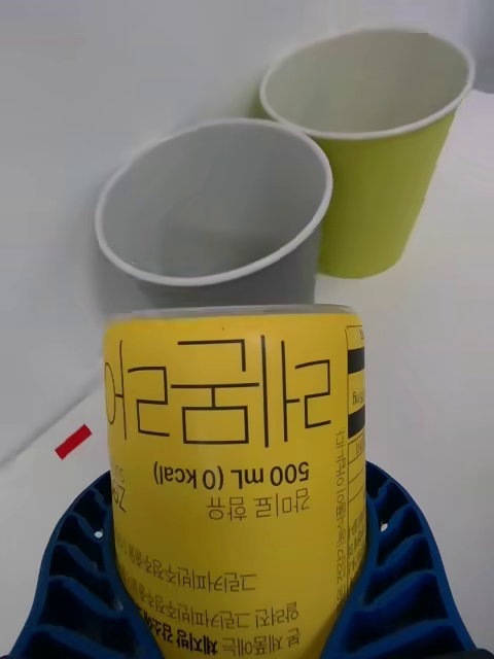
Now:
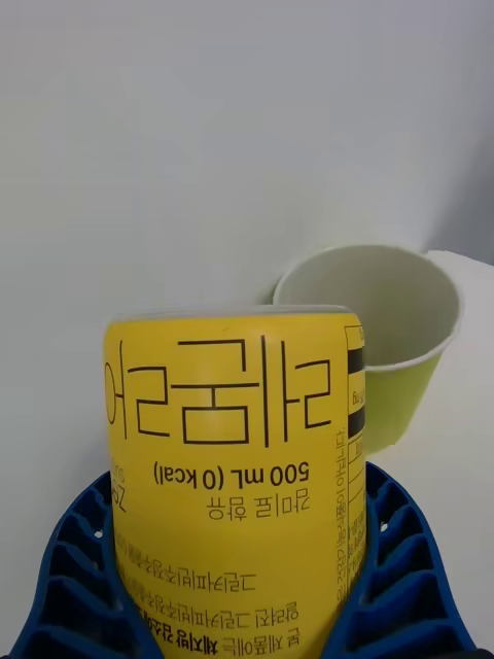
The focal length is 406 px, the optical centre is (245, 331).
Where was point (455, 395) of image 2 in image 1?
[462, 227]
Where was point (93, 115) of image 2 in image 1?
out of view
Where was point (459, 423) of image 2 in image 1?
[463, 252]
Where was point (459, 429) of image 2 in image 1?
[462, 258]
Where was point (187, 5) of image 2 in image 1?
out of view
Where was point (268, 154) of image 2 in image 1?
out of view
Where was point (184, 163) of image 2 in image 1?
out of view
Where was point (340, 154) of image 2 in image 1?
out of view
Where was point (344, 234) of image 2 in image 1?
[354, 20]
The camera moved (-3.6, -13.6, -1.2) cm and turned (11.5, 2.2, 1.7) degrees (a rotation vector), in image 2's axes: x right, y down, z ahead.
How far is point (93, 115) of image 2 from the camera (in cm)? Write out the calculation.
In image 1: out of view, so can't triangulate
Depth by eye ≈ 27.9 cm
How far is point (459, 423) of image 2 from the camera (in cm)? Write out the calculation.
In image 1: (463, 252)
Lens distortion: small
Without the rotation = (463, 252) rotated by (-11.5, -2.2, -1.7) degrees = (438, 329)
Parallax in y = 329 − 423 = -94 px
Pixels from centre = 329 − 331 = -2 px
Depth = (focal length × move down − pixels from centre × move ahead) ÷ parallax = (406 × (-13.6) − (-2) × (-1.2)) ÷ (-94) = (-5521.6 − 2.4) ÷ (-94) = -5524 ÷ (-94) = 58.8 cm
